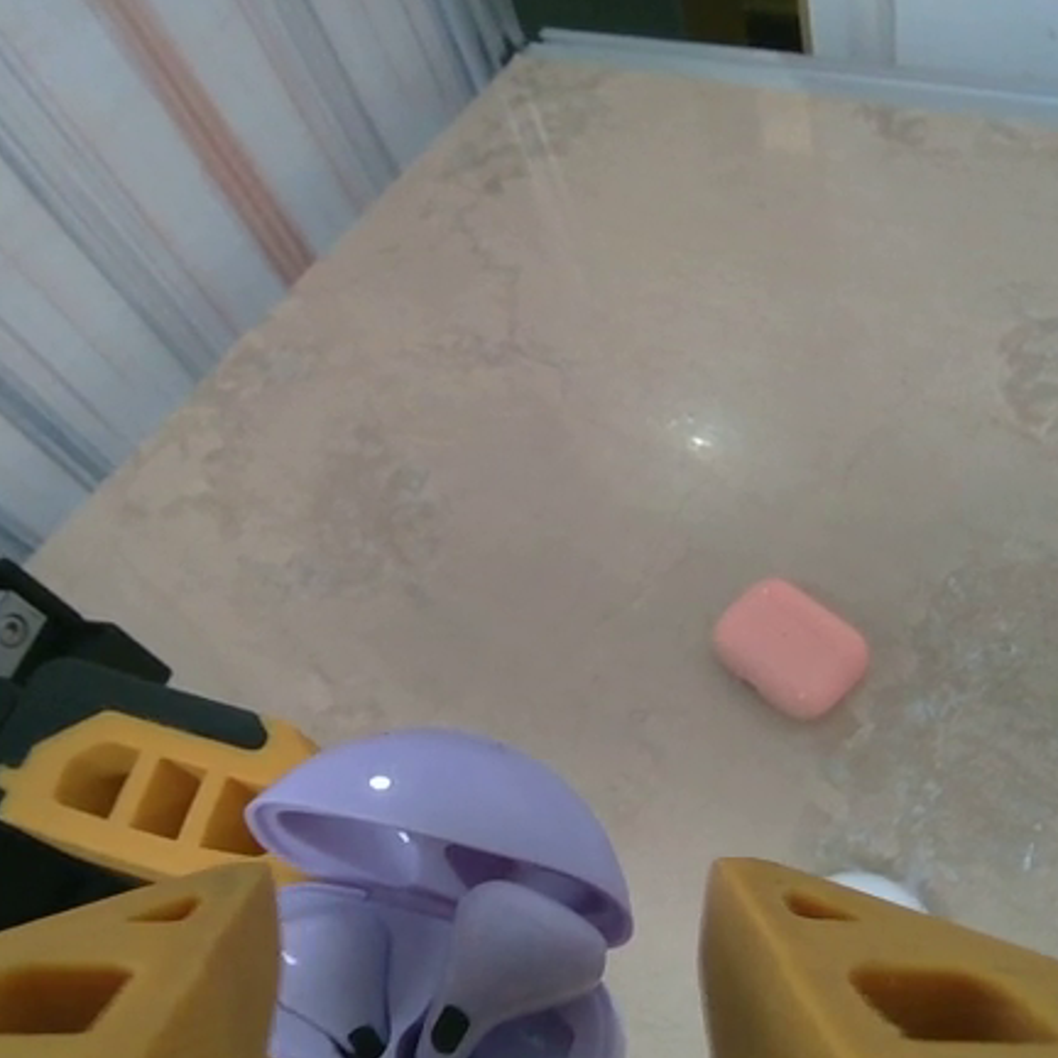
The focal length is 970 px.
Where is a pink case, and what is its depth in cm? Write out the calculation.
Pixel: (782, 642)
Endpoints: (735, 602), (845, 692)
Apparent span = sqrt((845 - 735)**2 + (692 - 602)**2) = 142 px
True span ~ 5.7 cm
Depth = focal length * true span / apparent span = 970 * 5.7 / 142 = 38.9 cm
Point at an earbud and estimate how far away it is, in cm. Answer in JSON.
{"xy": [336, 944], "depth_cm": 10.7}
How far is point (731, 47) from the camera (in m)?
0.660
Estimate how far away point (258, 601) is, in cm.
54.1
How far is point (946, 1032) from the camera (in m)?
0.073
